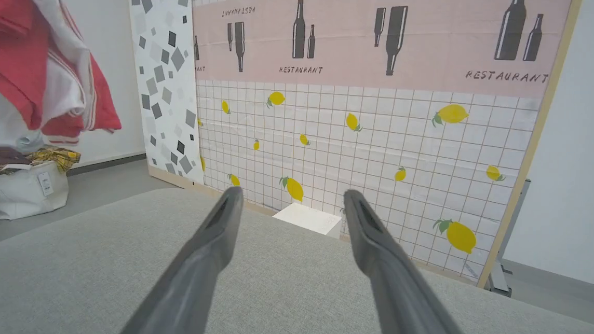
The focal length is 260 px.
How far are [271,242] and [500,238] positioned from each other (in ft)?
2.306

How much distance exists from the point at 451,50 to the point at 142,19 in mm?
1433

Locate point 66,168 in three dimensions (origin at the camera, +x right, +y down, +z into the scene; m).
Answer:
(-1.181, 0.006, 1.226)

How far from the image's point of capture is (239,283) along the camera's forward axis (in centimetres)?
32.5

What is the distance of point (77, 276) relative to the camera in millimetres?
320

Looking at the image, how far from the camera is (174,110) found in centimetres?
133.9

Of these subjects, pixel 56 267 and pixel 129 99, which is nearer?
pixel 56 267

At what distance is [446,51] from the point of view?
27.90 inches

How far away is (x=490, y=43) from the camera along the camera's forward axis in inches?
25.93

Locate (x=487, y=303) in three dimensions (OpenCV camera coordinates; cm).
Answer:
(24.6, 17.7, 33.2)

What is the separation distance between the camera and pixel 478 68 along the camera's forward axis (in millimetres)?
683

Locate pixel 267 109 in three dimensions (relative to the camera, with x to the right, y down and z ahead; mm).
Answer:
(-121, -235, 1042)

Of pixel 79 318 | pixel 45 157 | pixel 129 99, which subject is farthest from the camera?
pixel 129 99

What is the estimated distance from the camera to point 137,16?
1305 millimetres

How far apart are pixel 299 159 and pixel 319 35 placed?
44.6 centimetres

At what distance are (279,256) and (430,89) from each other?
25.62 inches

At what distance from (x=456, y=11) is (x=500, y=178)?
0.461 meters

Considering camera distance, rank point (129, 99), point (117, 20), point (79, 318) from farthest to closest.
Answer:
1. point (129, 99)
2. point (117, 20)
3. point (79, 318)

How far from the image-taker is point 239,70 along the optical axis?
1.065m

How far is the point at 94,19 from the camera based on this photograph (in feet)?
4.954

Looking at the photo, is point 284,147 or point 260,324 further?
point 284,147

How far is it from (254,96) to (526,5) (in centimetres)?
85.3

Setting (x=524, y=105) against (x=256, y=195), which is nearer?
(x=524, y=105)
